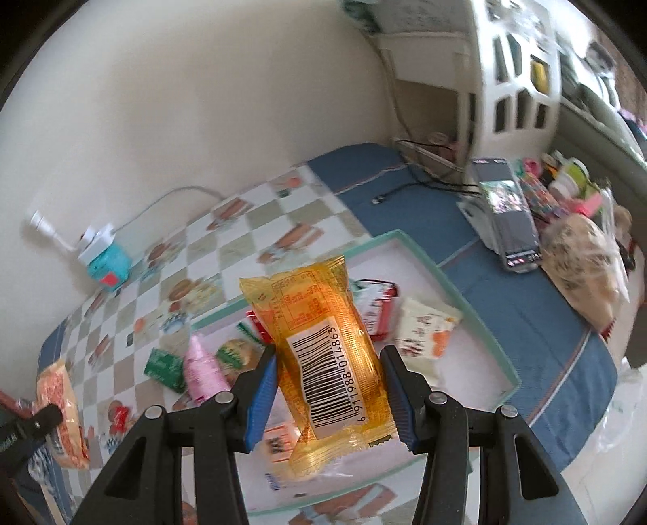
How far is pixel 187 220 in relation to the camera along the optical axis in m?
0.48

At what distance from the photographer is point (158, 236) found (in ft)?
1.53

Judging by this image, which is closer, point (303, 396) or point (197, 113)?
point (303, 396)

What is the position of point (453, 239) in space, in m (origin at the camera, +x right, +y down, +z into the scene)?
(0.174, -0.063, 0.309)

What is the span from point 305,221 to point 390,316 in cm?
21.3

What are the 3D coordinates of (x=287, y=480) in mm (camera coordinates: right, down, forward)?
(-35, 170, 164)

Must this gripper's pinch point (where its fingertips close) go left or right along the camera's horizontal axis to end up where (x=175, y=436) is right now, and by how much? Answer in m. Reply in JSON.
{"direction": "left", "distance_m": 0.051}

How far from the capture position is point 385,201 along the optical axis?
1.243ft

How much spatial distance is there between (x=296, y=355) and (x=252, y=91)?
19.46 inches

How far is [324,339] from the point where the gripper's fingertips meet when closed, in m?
0.03

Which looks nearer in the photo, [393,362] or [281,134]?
[393,362]

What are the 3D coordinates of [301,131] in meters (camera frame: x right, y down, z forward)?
(-0.058, -0.332, 0.462)

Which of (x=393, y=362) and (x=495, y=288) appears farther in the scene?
(x=495, y=288)

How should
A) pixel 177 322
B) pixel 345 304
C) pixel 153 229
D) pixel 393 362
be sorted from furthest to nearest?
1. pixel 153 229
2. pixel 177 322
3. pixel 345 304
4. pixel 393 362

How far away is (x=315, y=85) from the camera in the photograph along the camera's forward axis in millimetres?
393

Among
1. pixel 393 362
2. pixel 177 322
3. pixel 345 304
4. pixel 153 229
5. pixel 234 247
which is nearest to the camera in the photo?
pixel 393 362

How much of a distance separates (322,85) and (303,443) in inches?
22.73

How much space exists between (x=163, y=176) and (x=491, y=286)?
1.951 feet

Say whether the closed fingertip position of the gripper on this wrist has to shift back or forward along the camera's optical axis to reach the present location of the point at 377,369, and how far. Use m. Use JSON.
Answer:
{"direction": "back", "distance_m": 0.025}

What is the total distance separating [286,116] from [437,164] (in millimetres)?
324

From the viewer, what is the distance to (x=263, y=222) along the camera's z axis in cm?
40.8

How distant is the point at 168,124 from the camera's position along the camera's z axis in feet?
1.06

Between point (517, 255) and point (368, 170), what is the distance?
1.027 feet

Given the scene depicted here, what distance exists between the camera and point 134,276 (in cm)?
42.0

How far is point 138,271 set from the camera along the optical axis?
0.43 meters

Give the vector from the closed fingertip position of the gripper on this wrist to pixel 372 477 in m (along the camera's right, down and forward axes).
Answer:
(0.039, 0.136, 0.041)

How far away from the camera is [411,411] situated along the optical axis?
0.226 ft
